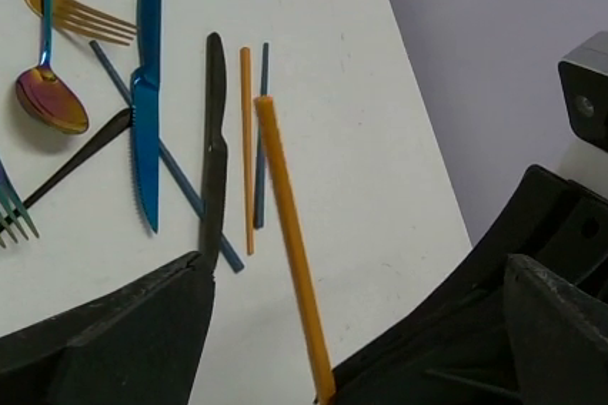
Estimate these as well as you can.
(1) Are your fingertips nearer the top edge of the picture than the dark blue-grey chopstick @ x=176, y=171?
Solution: no
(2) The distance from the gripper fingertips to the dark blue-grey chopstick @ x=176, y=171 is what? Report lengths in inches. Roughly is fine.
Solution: 11 inches
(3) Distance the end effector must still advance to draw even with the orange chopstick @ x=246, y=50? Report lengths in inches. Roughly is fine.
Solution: 13 inches
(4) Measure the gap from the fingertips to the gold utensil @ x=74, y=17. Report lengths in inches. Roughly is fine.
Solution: 12 inches
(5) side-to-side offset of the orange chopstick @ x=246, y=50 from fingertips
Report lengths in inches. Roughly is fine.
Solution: left by 4 inches
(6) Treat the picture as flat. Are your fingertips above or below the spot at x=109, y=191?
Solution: below
